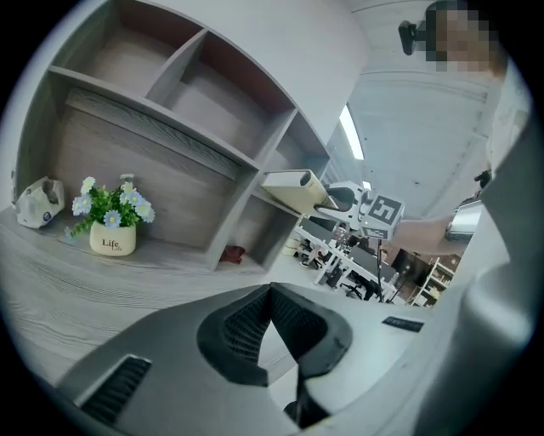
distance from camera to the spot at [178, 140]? Approximately 268 millimeters.
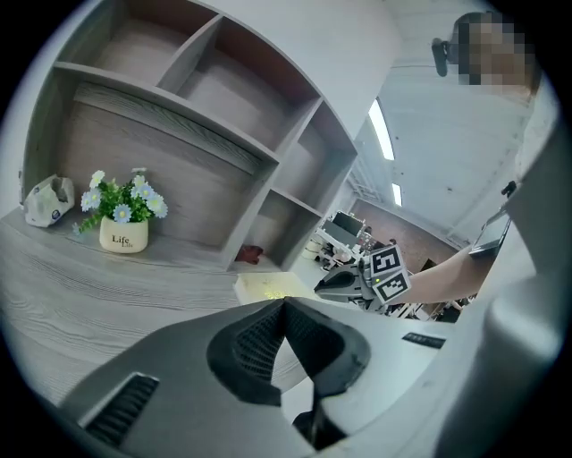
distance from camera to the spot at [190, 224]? Approximately 375 millimeters.
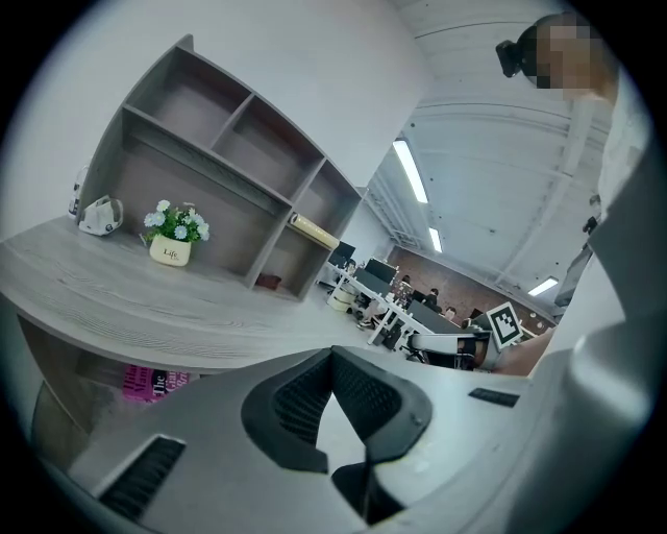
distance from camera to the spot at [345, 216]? Approximately 720 millimeters.
